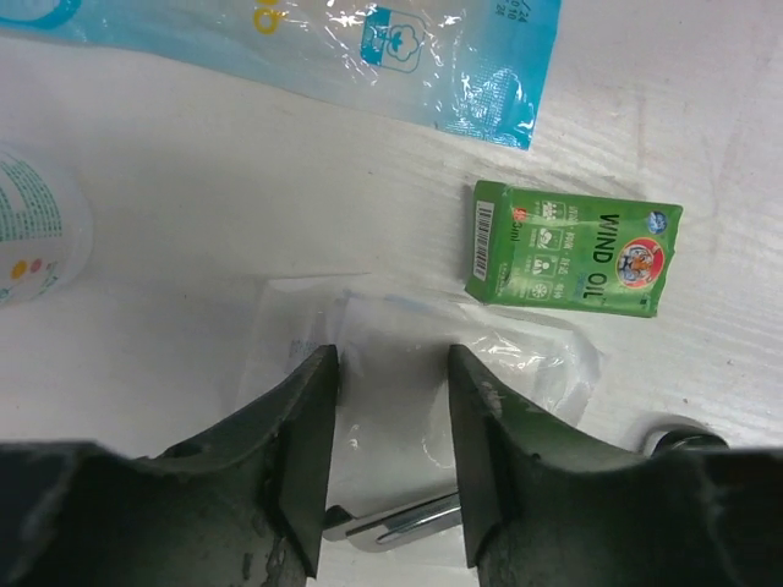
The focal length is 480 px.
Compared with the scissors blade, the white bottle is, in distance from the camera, closer.
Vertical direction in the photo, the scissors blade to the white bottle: up.
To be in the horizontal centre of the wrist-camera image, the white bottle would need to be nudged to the right.
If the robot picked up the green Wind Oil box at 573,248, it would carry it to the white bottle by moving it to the left in the frame.
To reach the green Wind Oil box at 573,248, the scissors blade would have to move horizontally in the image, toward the right.
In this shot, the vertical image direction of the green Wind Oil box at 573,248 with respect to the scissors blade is up.
